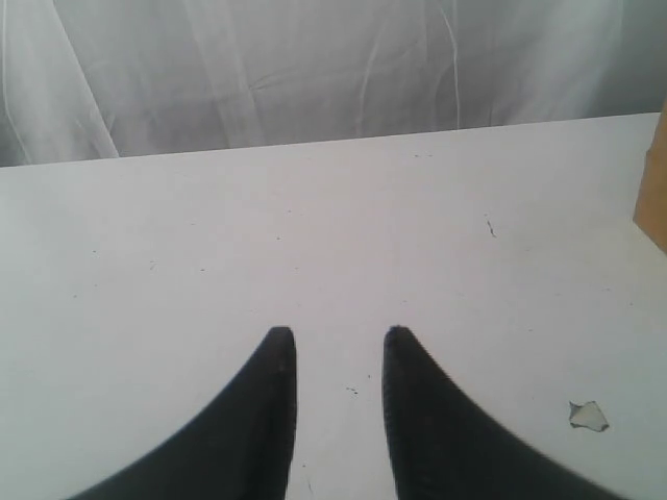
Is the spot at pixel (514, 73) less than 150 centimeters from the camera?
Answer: Yes
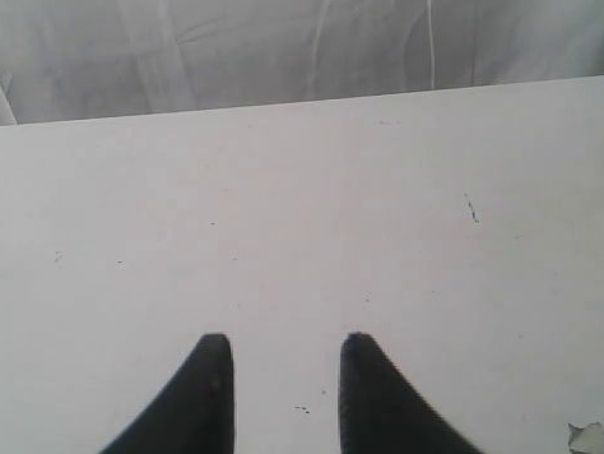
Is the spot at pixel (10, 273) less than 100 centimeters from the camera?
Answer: Yes
